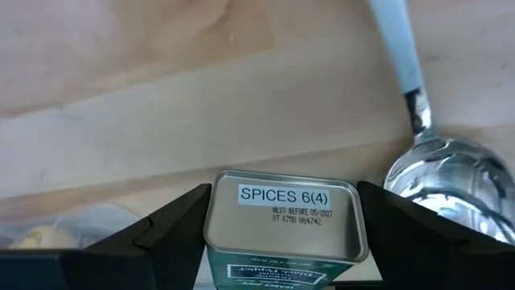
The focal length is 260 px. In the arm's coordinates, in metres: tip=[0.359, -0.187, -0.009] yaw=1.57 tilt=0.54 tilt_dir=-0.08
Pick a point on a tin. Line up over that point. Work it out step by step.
Tin: pixel (285, 234)
Going straight down, the gripper lands at: (283, 192)
Error right in the picture ≈ 0.000 m
Error up in the picture ≈ 0.008 m, after correcting for the viewing angle (in raw pixels, the point is below the landing spot)
Picture right, in the arm's axes = (cos(yaw), sin(yaw)) = (cos(1.57), sin(1.57)) = (0.001, 1.000)
Picture up, in the arm's axes = (-sin(yaw), cos(yaw)) = (-1.000, 0.001)
Move = error right × picture right + error up × picture up = 0.000 × (0.001, 1.000) + 0.008 × (-1.000, 0.001) = (-0.008, 0.000) m
New position = tip + move = (0.359, -0.187) + (-0.008, 0.000) = (0.351, -0.187) m
Distance to move = √((-0.008)² + 0.000²) = 0.008 m
Already lined up (within 0.02 m)? 0.008 < 0.02, so yes
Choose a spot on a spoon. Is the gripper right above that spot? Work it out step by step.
Spoon: pixel (449, 174)
Going straight down, the gripper lands at: (283, 192)
Error right in the picture ≈ 0.050 m
Error up in the picture ≈ 0.028 m
Picture right, in the arm's axes = (cos(yaw), sin(yaw)) = (cos(1.57), sin(1.57)) = (0.001, 1.000)
Picture up, in the arm's axes = (-sin(yaw), cos(yaw)) = (-1.000, 0.001)
Move = error right × picture right + error up × picture up = 0.050 × (0.001, 1.000) + 0.028 × (-1.000, 0.001) = (-0.028, 0.050) m
New position = tip + move = (0.359, -0.187) + (-0.028, 0.050) = (0.331, -0.137) m
Distance to move = √((-0.028)² + 0.050²) = 0.057 m
Lined up (within 0.02 m)? 0.057 ≥ 0.02, so no
